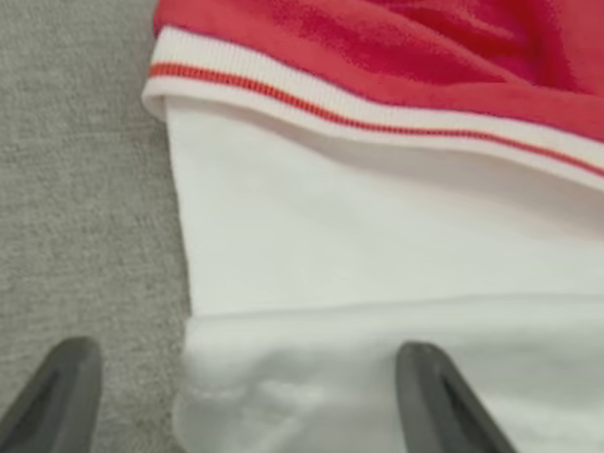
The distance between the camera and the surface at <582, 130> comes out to 16.1cm.
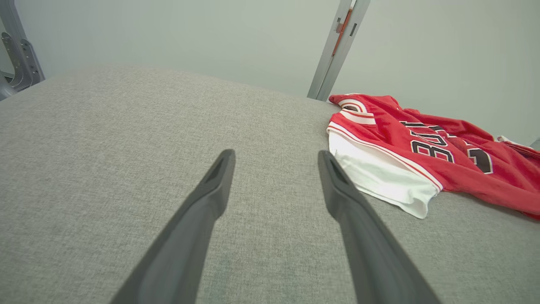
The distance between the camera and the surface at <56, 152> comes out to 18.8cm.
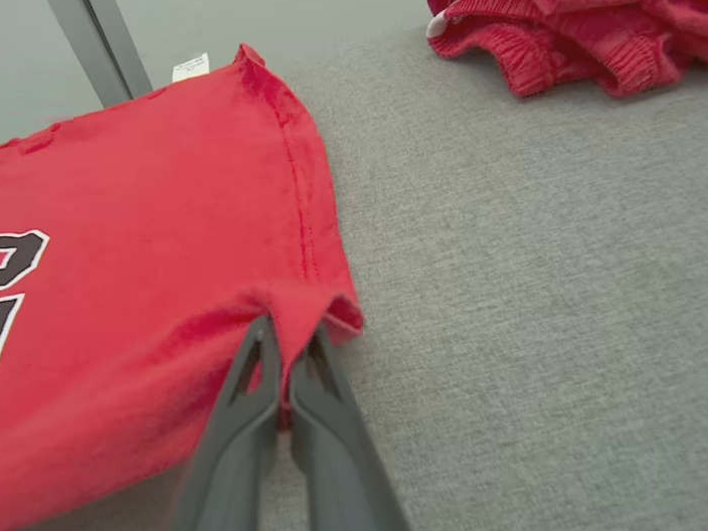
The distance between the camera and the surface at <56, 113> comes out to 64.2cm.
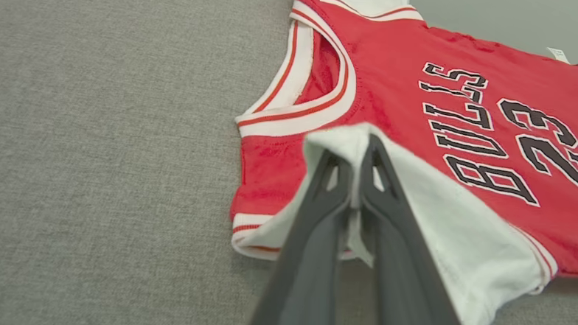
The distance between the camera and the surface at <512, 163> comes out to 25.2cm.
